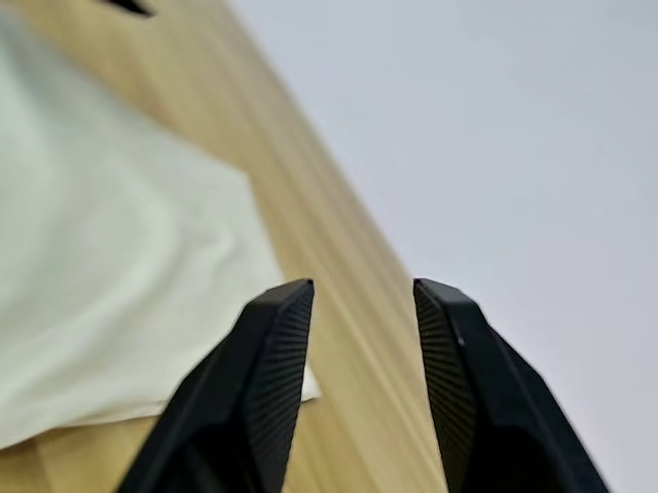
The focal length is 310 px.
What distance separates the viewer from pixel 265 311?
7.1 cm

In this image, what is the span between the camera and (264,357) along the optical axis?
62 millimetres

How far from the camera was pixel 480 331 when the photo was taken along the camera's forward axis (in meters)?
0.07

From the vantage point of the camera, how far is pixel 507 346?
6.5 cm

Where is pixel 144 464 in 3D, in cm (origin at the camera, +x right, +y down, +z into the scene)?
(-3.1, 3.3, 5.1)

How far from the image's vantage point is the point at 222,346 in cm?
6.4

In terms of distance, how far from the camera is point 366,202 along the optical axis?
700mm

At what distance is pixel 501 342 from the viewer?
0.07 m

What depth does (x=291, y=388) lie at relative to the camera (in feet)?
0.24

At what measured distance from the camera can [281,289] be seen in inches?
3.47

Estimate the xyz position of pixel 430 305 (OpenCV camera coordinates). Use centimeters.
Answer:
(2.4, 1.1, 7.9)
